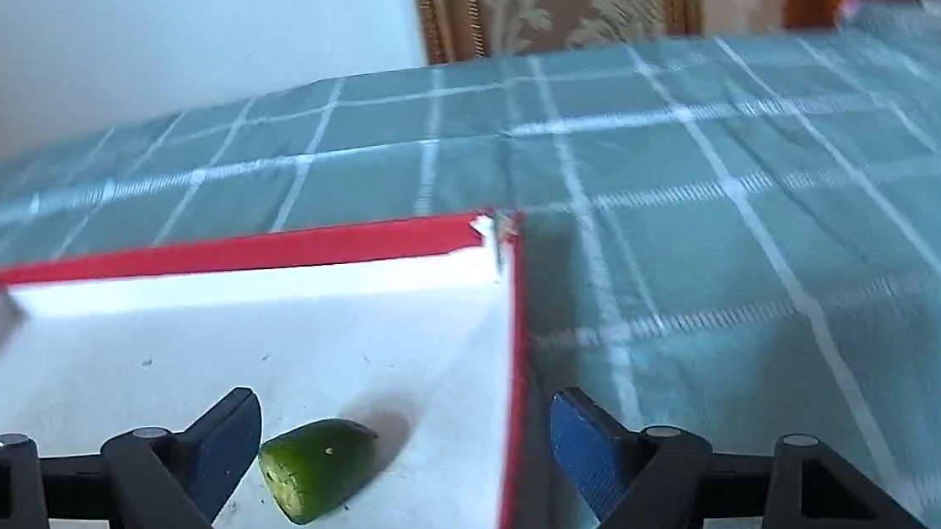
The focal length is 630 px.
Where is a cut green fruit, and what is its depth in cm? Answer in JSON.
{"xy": [317, 466], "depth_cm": 19.3}
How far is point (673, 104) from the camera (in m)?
0.420
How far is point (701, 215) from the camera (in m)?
0.305
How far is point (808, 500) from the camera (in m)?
0.075
